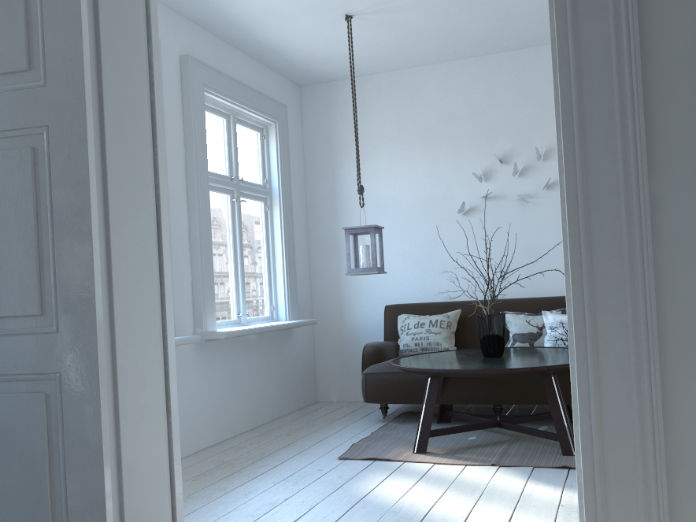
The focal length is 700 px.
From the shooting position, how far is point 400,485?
338 centimetres

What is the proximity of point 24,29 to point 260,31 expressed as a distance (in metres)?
3.04

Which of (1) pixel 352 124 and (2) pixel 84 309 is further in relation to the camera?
(1) pixel 352 124

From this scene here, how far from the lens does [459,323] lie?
544 centimetres

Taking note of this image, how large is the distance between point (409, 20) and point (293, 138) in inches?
63.5

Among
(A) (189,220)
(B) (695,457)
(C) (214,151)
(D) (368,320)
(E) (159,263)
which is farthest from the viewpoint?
(D) (368,320)

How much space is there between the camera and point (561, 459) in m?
3.67

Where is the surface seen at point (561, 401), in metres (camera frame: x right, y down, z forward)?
(1.18, 0.78, 3.82)

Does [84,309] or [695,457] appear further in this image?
[84,309]

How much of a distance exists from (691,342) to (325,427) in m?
3.70

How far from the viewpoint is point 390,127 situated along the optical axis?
5.97m

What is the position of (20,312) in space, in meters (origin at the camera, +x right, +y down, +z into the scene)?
(-0.96, 0.15, 2.05)

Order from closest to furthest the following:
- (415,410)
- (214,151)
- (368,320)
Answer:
(214,151)
(415,410)
(368,320)

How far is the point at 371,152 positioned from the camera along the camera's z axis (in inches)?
237

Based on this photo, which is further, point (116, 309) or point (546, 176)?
point (546, 176)

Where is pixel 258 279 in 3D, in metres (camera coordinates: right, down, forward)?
(-0.70, 0.14, 5.48)

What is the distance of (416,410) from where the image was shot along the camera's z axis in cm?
542

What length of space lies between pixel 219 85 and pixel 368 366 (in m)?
2.26

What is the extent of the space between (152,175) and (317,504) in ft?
5.58

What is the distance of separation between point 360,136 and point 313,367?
80.9 inches

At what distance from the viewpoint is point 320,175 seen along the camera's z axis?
20.3 feet

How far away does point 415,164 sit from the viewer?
5.88 metres

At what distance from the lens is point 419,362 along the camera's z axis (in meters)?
4.27
